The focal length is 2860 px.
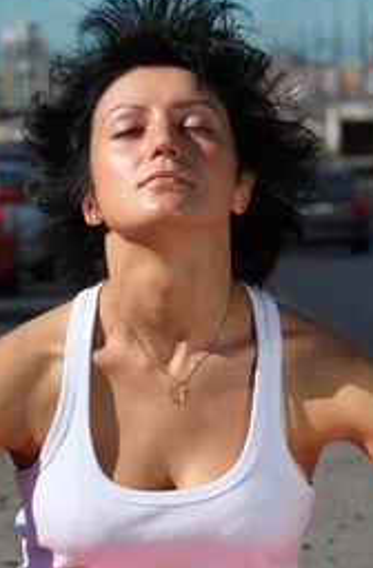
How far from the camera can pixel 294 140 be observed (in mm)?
4727

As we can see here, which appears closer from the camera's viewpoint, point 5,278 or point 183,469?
point 183,469

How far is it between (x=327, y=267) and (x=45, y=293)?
37.2 feet

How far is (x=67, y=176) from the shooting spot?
15.6ft

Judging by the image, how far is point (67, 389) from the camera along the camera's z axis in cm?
446

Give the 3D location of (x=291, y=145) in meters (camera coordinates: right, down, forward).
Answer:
(0.17, -0.23, 4.72)

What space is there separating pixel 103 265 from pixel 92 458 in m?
0.54

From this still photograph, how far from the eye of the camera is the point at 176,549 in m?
4.38

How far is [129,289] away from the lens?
457cm

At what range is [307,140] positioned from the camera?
473cm

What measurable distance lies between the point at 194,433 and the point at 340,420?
9.1 inches

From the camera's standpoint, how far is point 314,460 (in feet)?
15.1

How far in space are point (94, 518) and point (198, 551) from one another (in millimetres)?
169

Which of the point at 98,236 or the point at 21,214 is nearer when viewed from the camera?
the point at 98,236

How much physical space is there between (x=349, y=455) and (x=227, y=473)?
842 cm

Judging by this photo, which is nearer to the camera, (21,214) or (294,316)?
(294,316)

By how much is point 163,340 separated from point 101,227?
0.30m

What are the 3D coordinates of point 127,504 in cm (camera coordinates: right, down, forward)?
(-9, 34, 438)

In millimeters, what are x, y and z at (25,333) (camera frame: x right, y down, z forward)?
(-256, 80, 4548)

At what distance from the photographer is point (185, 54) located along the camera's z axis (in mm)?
4611

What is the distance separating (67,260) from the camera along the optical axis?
193 inches
